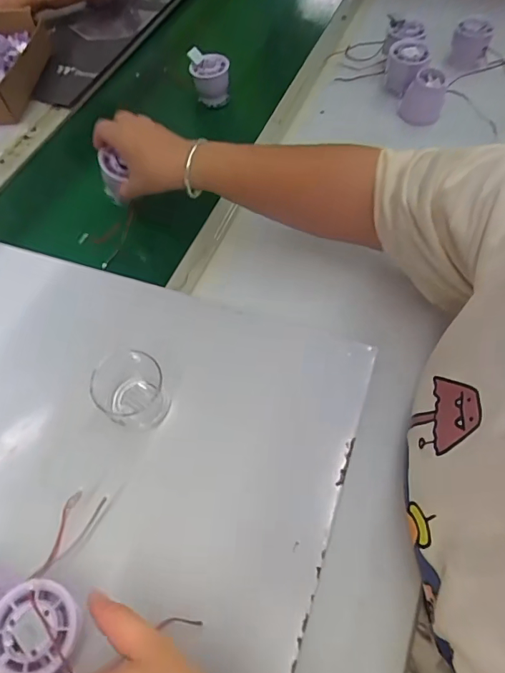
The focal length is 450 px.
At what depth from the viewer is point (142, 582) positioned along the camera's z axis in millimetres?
360

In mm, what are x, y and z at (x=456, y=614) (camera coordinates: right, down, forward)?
(132, 181, 294)

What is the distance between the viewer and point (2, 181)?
2.063 ft

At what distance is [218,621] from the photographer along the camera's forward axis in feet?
1.15

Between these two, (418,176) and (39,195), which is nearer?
(418,176)

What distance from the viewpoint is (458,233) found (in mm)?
343

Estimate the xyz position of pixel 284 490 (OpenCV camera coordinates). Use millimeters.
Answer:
(28, 135, 396)

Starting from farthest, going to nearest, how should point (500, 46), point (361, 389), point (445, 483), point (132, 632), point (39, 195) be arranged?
point (39, 195) > point (500, 46) > point (361, 389) > point (445, 483) > point (132, 632)

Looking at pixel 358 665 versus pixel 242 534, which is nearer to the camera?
pixel 358 665

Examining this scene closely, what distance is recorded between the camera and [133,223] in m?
0.60

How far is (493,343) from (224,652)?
11.63 inches

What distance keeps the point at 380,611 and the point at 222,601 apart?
0.400ft

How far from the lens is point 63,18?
77.0cm

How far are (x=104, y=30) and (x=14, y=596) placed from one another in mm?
856

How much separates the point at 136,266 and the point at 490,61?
24.25 inches

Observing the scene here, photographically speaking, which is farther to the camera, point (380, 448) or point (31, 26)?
point (31, 26)

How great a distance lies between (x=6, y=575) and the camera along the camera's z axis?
0.34 m

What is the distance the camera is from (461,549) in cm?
30.2

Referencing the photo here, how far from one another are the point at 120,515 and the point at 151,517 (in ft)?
0.08

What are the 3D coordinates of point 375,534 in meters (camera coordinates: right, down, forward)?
(0.099, 0.161, 0.367)

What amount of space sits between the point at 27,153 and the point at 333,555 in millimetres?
657

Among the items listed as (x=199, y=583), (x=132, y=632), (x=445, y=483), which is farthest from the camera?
(x=199, y=583)

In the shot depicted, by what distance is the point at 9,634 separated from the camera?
297mm
